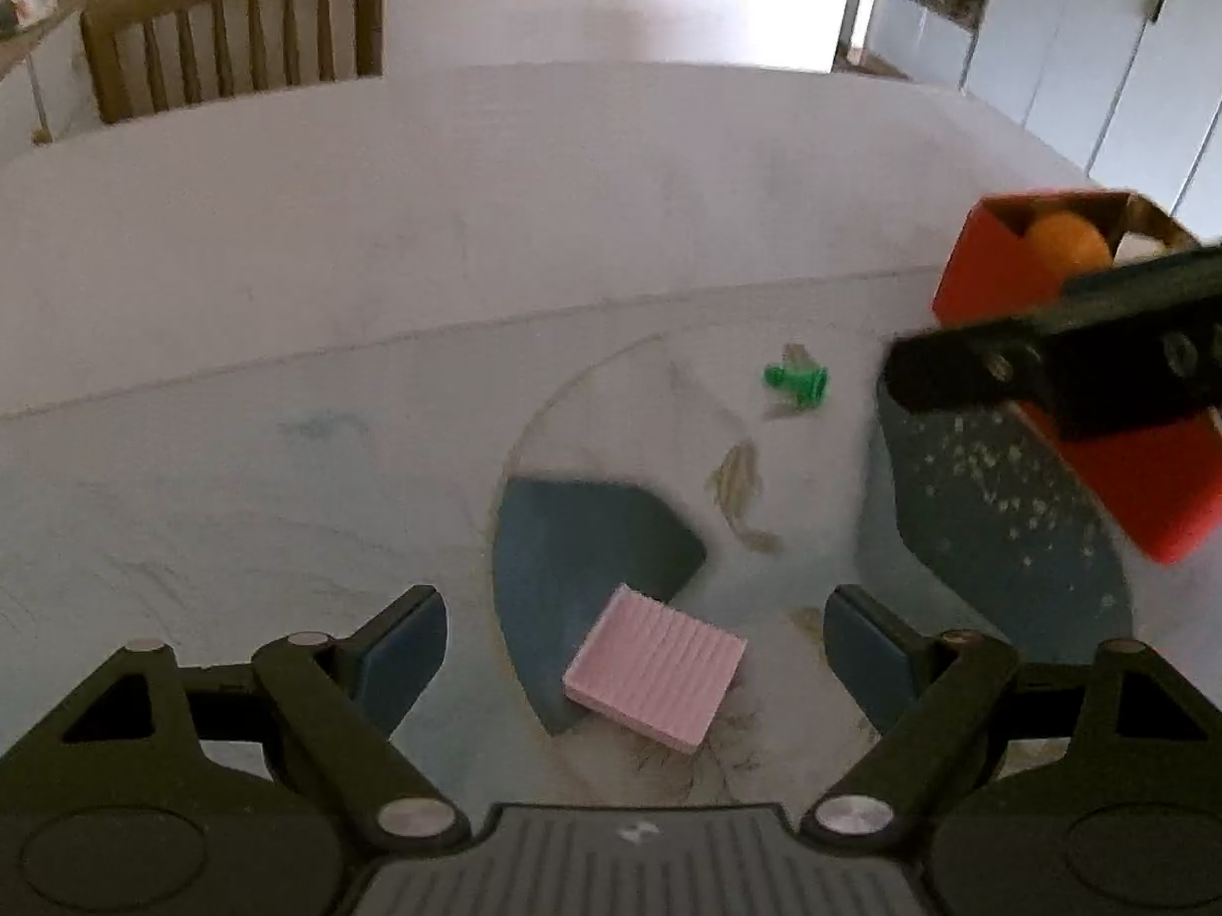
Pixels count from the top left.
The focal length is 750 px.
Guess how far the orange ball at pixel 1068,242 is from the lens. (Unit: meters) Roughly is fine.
About 0.32 m from the camera.

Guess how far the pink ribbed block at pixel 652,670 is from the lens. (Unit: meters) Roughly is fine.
About 0.20 m from the camera.

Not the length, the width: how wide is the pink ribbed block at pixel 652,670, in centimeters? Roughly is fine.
About 4 cm, judging by the image.

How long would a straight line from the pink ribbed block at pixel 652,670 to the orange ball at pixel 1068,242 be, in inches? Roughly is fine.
Around 11 in, point to point.

